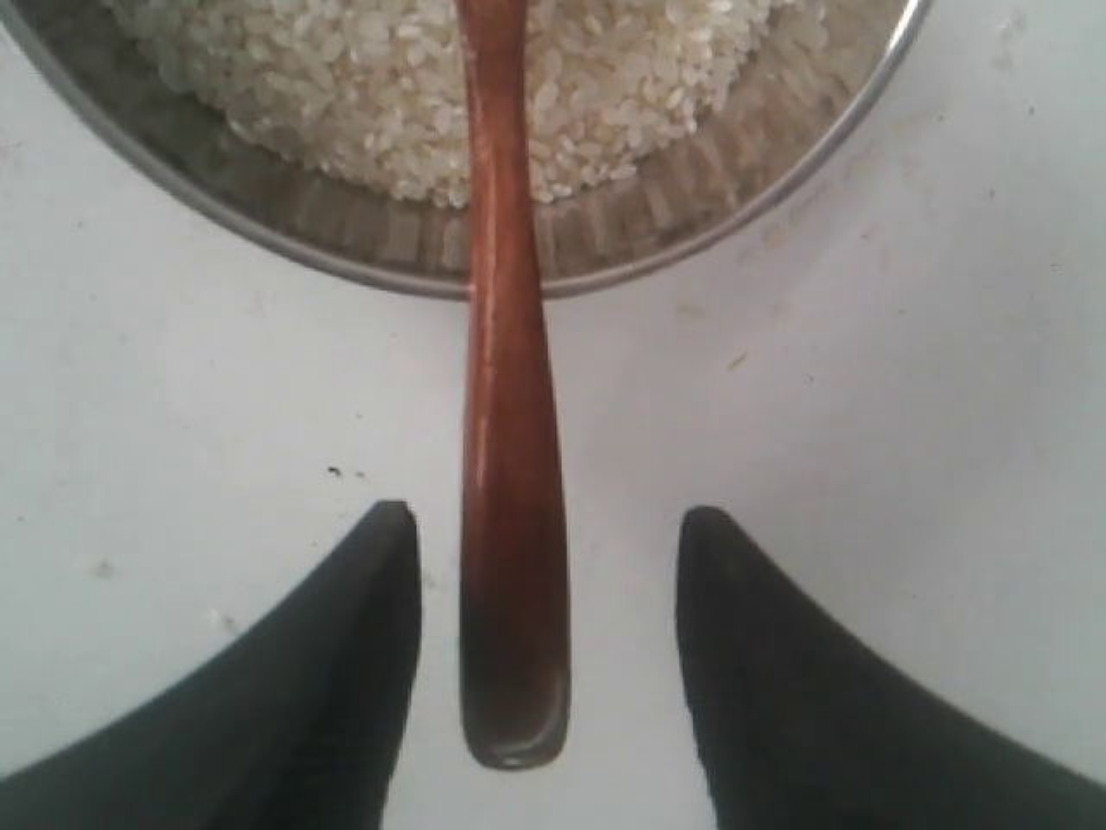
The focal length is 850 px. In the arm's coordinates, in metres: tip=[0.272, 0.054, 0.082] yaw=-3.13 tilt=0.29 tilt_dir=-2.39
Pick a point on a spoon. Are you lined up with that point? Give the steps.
Spoon: at (512, 500)
Going straight down, the gripper lands at: (547, 604)
Offset right in the image ≈ -0.007 m
Offset up in the image ≈ 0.017 m
Image right, in the arm's axes = (cos(yaw), sin(yaw)) = (cos(-3.13), sin(-3.13)) = (-1.000, -0.012)
Image up, in the arm's axes = (-sin(yaw), cos(yaw)) = (0.012, -1.000)
Move = offset right · image right + offset up · image up = -0.007 · (-1.000, -0.012) + 0.017 · (0.012, -1.000) = (0.007, -0.017) m
Goal = tip + move = (0.272, 0.054) + (0.007, -0.017) = (0.279, 0.037) m
Distance to move = √(0.007² + (-0.017)²) = 0.018 m
Lined up (within 0.02 m)? 0.018 < 0.02, so yes
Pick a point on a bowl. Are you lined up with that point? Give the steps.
Bowl: at (804, 90)
Going straight down, the gripper lands at: (547, 604)
Offset right in the image ≈ 0.045 m
Offset up in the image ≈ 0.074 m
Image right, in the arm's axes = (cos(yaw), sin(yaw)) = (cos(-3.13), sin(-3.13)) = (-1.000, -0.012)
Image up, in the arm's axes = (-sin(yaw), cos(yaw)) = (0.012, -1.000)
Move = offset right · image right + offset up · image up = 0.045 · (-1.000, -0.012) + 0.074 · (0.012, -1.000) = (-0.044, -0.075) m
Goal = tip + move = (0.272, 0.054) + (-0.044, -0.075) = (0.228, -0.021) m
Distance to move = √((-0.044)² + (-0.075)²) = 0.087 m
Lined up (within 0.02 m)? 0.087 ≥ 0.02, so no
